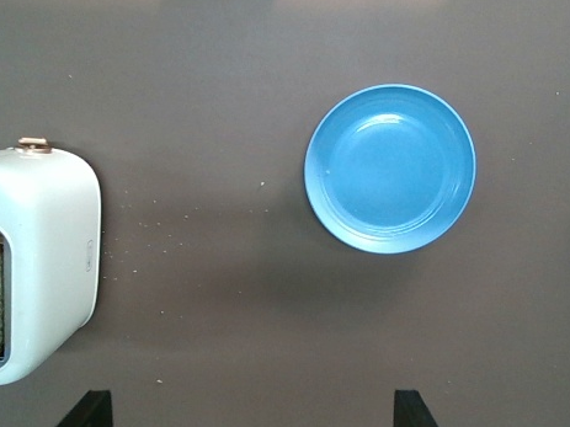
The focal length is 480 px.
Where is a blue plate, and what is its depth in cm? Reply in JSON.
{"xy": [392, 151], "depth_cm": 56.8}
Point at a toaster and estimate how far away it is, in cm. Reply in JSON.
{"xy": [30, 193], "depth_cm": 43.7}
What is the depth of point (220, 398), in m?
0.648
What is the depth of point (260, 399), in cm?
64.8
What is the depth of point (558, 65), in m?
0.553
